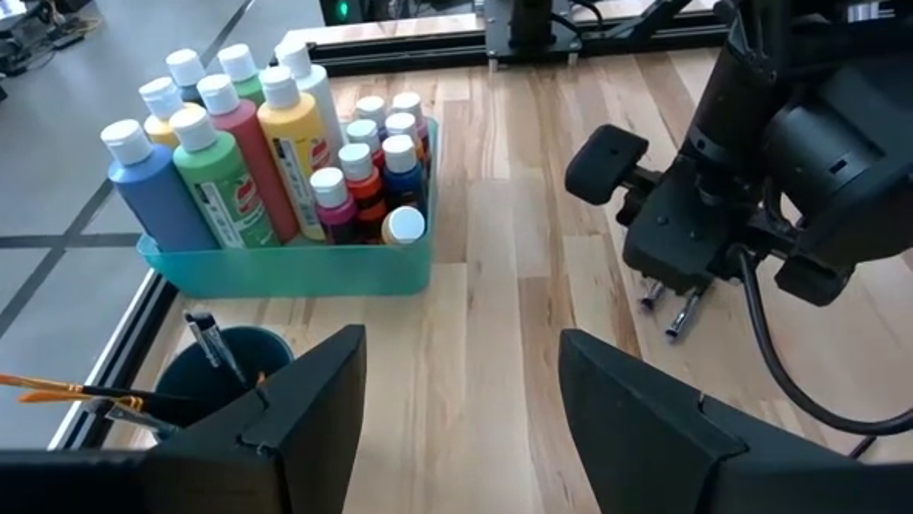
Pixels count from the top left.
- how much to nudge the hand left or right for the green tray near [296, 268]
- Should be 11.6 centimeters left.
- Let me know the depth of the green tray near [296, 268].
- About 42.2 centimeters from the camera.
